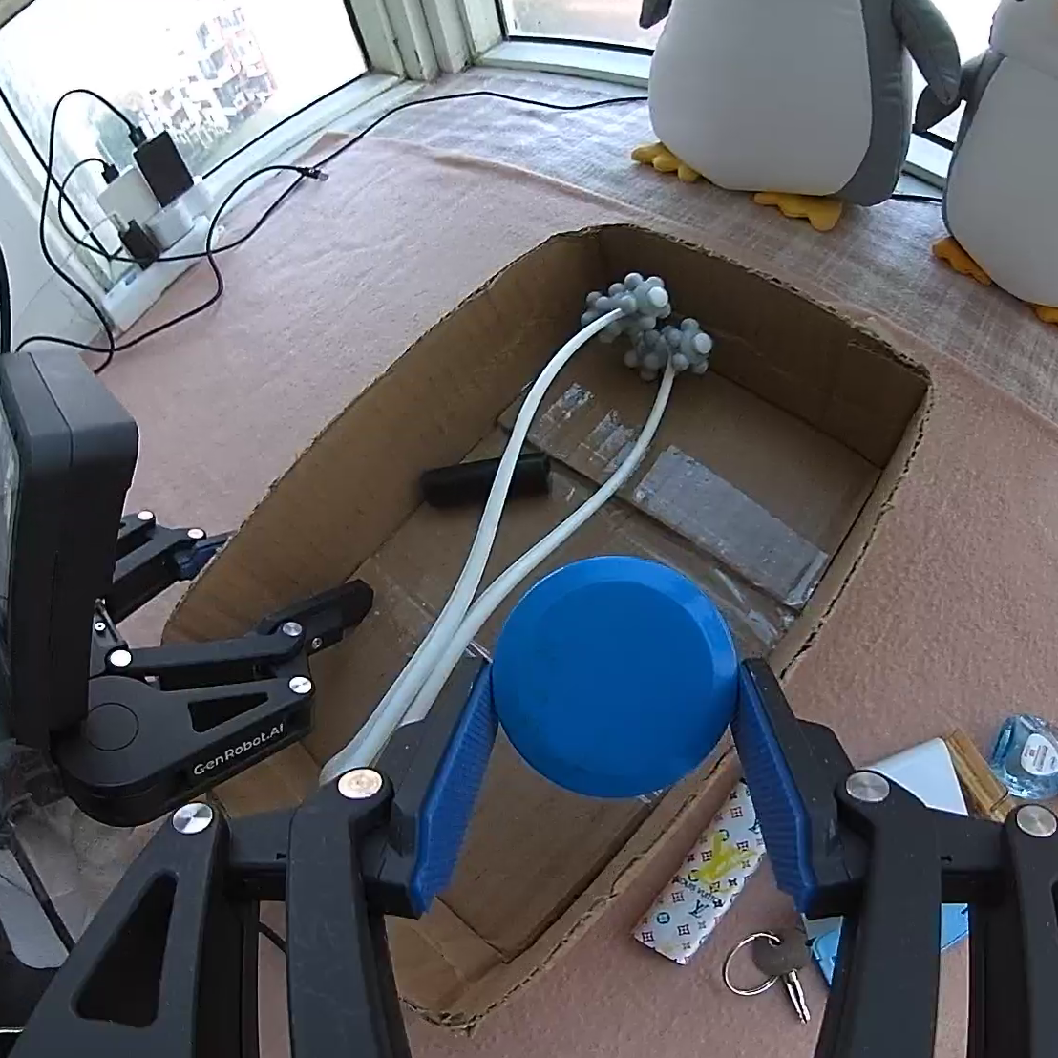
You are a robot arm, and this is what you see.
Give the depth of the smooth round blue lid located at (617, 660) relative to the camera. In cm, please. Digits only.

11.0

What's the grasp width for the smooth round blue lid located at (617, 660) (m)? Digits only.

0.047

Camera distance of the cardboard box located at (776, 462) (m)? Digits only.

0.237

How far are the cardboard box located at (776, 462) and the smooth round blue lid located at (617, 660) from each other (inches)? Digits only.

6.0

